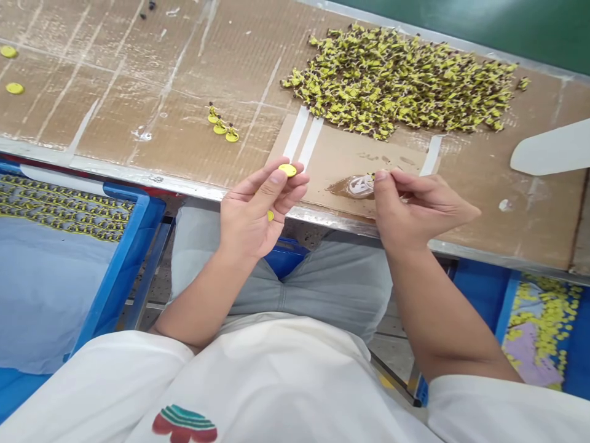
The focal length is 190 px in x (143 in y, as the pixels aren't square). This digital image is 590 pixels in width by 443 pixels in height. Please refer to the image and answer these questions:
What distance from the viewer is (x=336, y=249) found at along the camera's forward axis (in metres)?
0.450

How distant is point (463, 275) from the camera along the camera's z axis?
2.003 ft

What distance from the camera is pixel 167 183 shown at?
229 mm

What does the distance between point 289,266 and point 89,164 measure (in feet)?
1.817

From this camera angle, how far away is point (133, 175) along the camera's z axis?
0.218 m

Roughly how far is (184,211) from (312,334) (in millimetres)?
360

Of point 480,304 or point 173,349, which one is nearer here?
point 173,349

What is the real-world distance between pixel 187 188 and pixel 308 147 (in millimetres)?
185

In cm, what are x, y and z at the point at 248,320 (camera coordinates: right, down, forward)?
(-7.9, 22.4, 32.4)

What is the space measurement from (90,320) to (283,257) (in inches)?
18.08

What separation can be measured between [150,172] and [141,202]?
0.134m

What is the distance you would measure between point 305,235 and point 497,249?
717mm

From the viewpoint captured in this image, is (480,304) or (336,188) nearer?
(336,188)

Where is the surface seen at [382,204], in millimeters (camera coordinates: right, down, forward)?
(93, -26, 235)

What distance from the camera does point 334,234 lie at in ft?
1.666

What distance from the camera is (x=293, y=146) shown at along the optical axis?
0.272 meters

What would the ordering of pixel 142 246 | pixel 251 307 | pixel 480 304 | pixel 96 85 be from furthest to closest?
pixel 480 304, pixel 142 246, pixel 251 307, pixel 96 85

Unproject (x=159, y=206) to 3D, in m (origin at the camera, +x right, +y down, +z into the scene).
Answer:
(-0.319, -0.047, 0.402)

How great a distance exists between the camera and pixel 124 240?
0.302m

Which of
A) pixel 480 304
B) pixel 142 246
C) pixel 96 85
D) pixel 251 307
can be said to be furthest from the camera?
pixel 480 304

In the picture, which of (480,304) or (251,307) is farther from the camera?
(480,304)

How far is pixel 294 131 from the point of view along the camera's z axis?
0.897 feet

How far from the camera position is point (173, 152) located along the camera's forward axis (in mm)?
231
